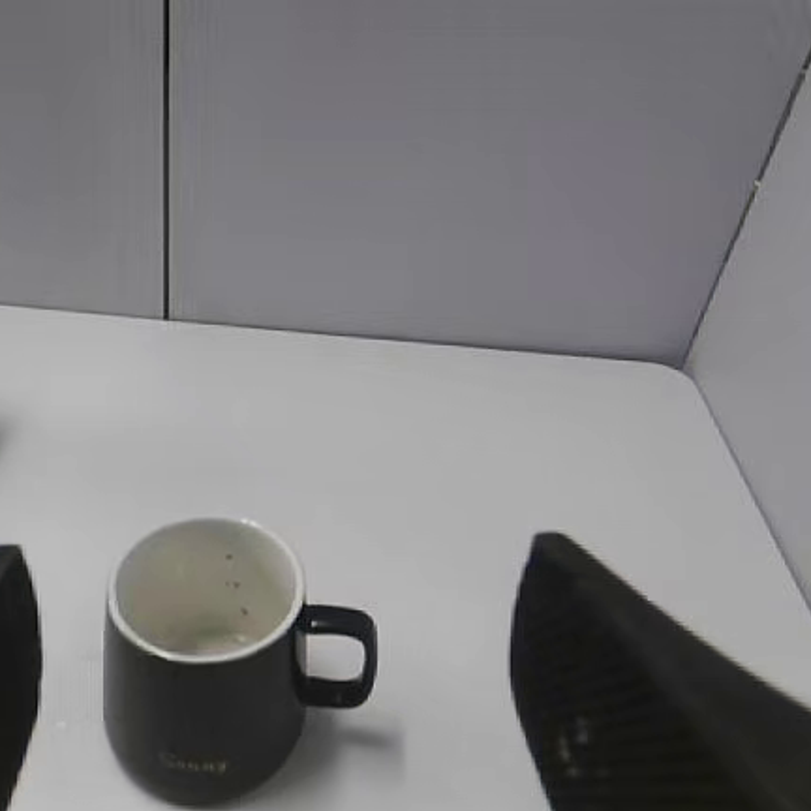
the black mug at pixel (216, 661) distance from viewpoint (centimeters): 33.6
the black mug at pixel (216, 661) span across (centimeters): 10.5
